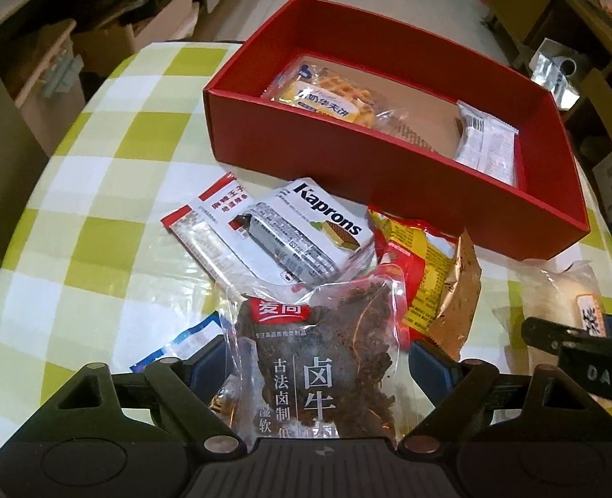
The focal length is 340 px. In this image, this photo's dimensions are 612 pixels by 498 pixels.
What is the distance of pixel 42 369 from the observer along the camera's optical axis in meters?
0.169

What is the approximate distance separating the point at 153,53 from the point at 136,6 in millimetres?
282

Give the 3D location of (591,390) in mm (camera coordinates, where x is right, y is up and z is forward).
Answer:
(132, -64, 105)

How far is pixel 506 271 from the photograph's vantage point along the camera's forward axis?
0.237 metres

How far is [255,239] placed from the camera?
0.706 feet

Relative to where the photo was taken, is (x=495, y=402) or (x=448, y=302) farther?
(x=448, y=302)

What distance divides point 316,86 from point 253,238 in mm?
134

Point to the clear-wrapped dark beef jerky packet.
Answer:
[320,358]

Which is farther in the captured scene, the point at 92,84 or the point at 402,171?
the point at 92,84

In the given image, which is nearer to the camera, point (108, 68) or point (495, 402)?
point (495, 402)

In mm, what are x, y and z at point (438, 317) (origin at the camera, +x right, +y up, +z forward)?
(78, -40, 186)

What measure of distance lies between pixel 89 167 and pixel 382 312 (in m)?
0.254

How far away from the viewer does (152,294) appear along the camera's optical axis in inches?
7.94

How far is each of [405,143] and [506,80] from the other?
20.2 cm

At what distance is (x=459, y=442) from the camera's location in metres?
0.057

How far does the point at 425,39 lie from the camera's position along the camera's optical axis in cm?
27.1

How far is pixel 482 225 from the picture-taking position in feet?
0.725

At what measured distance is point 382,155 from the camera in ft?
0.643
